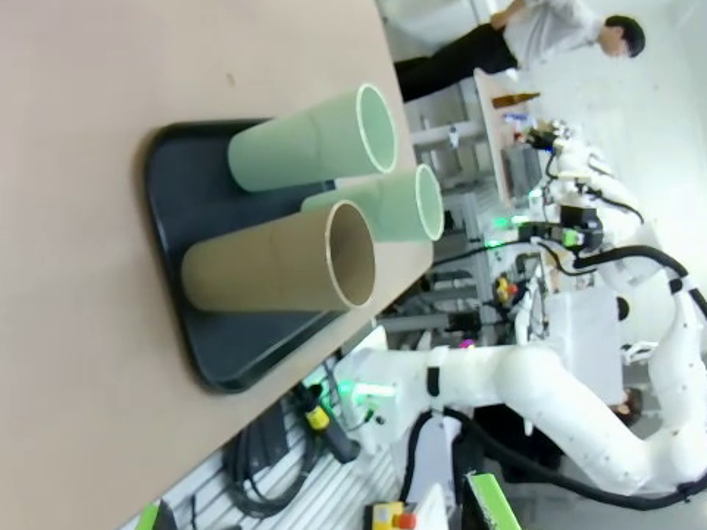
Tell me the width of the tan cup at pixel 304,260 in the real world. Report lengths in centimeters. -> 7.1 cm.
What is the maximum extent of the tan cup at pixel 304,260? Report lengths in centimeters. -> 16.8 cm.
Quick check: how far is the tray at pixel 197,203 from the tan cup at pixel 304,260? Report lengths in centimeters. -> 16.3 cm.
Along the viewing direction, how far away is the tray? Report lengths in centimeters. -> 50.3 cm.
